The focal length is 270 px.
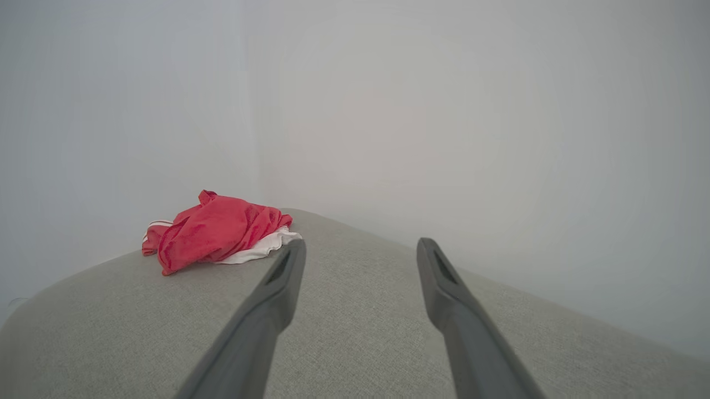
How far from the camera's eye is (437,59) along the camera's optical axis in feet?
1.659

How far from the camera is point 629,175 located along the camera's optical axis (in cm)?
39.7

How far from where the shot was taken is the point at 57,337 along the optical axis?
29.3cm

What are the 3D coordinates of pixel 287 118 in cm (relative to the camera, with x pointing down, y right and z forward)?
(-22.7, -18.9, 78.5)

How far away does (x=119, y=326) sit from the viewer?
0.306m

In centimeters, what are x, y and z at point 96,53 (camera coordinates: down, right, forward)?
(-33.8, -59.8, 61.3)

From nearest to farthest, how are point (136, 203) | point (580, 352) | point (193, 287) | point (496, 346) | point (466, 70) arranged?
1. point (496, 346)
2. point (580, 352)
3. point (193, 287)
4. point (466, 70)
5. point (136, 203)

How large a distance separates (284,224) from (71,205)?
614mm

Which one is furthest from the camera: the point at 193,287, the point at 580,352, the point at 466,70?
the point at 466,70

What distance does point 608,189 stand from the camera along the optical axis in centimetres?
41.7

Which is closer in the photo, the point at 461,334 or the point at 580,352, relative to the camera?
the point at 461,334

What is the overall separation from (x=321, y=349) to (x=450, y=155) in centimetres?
41.8

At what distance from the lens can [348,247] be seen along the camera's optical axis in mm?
458

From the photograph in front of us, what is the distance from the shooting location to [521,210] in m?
0.495

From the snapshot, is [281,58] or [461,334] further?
[281,58]

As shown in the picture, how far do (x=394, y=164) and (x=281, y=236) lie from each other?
296 millimetres

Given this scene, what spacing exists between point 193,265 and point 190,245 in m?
0.037

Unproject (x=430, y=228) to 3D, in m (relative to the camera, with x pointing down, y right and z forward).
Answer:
(0.065, 0.168, 0.606)

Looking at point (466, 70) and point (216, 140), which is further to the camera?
point (216, 140)

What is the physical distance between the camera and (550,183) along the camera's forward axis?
1.505 feet

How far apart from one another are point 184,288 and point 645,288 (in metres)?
0.686

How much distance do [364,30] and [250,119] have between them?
508 millimetres

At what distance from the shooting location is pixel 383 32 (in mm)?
550
